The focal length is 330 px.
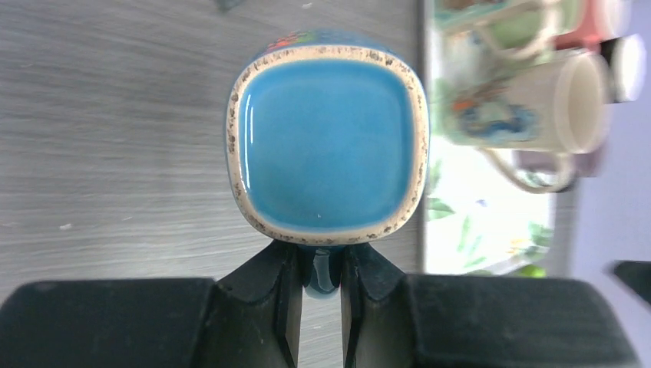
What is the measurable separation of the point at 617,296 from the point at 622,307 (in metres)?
0.02

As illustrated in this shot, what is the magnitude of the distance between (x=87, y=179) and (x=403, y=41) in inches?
13.09

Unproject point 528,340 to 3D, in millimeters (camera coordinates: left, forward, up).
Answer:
(-19, 31, -14)

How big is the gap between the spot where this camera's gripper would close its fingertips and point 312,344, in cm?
24.3

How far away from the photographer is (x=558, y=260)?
626 mm

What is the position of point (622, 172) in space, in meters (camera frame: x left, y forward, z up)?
(-0.559, 0.618, 0.026)

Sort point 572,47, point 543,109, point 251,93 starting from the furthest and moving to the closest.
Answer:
point 572,47, point 543,109, point 251,93

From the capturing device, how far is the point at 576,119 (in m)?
0.34

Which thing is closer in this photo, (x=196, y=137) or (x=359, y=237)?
(x=359, y=237)

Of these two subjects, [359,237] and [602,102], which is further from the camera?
[602,102]

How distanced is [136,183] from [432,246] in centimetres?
33.9

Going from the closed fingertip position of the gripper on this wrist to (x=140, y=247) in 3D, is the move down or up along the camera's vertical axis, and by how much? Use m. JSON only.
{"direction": "down", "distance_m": 0.029}

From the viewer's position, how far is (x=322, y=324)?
347 millimetres

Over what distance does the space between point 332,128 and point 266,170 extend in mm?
21

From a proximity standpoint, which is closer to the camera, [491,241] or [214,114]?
[214,114]

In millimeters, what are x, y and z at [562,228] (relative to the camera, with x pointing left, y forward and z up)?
(-450, 624, -81)

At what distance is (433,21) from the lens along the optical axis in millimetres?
384

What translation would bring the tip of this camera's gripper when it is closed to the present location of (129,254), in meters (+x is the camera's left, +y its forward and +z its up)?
(0.145, 0.097, -0.034)

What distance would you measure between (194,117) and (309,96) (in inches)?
8.09

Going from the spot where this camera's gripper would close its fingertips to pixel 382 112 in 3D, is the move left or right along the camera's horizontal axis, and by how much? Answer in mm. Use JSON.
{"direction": "right", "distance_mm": 17}

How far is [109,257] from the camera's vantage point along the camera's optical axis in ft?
0.79

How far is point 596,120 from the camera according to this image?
1.086ft

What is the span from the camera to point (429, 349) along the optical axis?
0.03m

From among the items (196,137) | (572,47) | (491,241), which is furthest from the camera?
(491,241)

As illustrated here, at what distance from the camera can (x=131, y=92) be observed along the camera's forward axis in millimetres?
239

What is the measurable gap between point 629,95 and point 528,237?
24.4 cm

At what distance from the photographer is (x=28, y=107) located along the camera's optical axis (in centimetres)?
21.0
